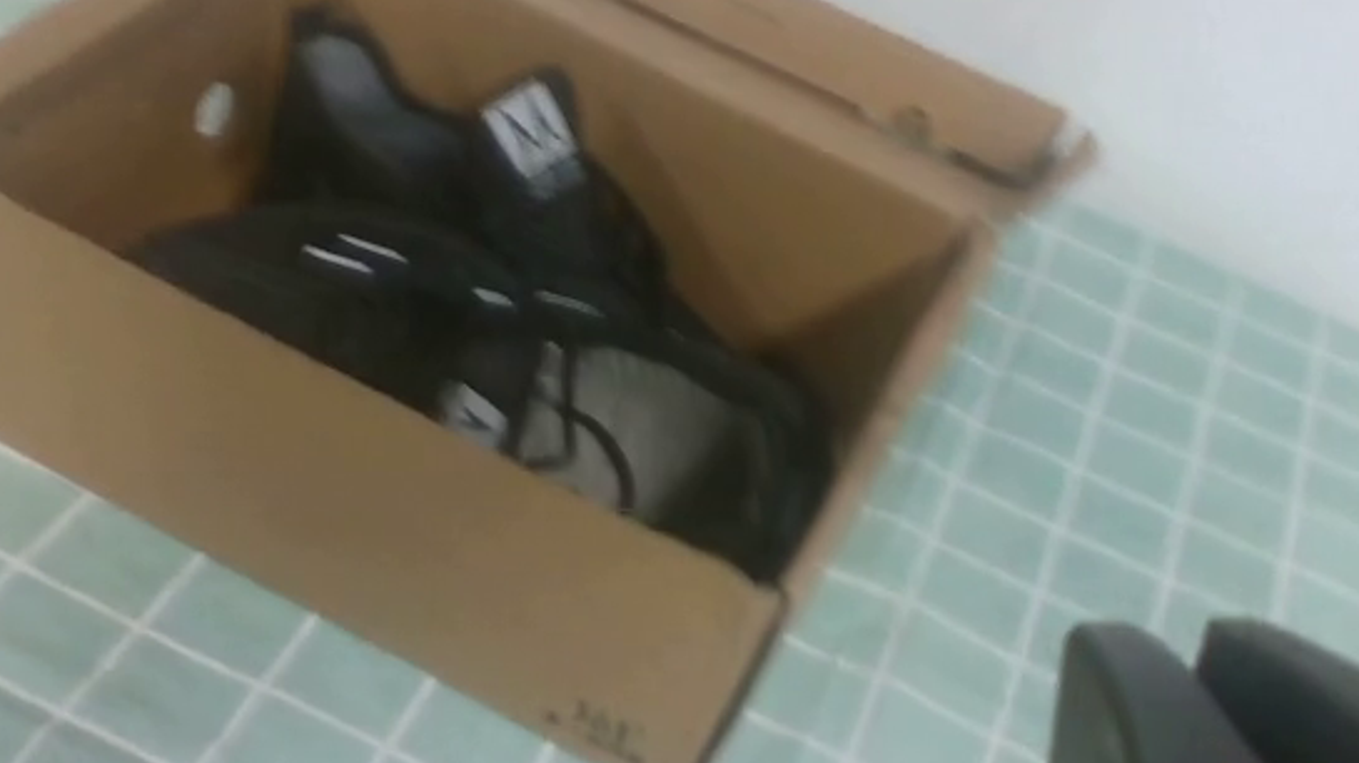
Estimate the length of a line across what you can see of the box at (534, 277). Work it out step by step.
Actual size ≈ 33.2 cm
Edge pixels: (45, 12), (876, 463)
Size in pixels = √((876 − 45)² + (463 − 12)²) = 945 px
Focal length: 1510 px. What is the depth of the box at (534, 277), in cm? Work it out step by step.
Distance from the camera = focal length × actual size ÷ size in pixels = 1510 × 33.2 ÷ 945 = 53.0 cm
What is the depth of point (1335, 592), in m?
0.644
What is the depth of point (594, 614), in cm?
45.0
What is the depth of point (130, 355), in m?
0.467
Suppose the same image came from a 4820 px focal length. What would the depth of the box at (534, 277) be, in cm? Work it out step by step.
Distance from the camera = focal length × actual size ÷ size in pixels = 4820 × 33.2 ÷ 945 = 169.3 cm
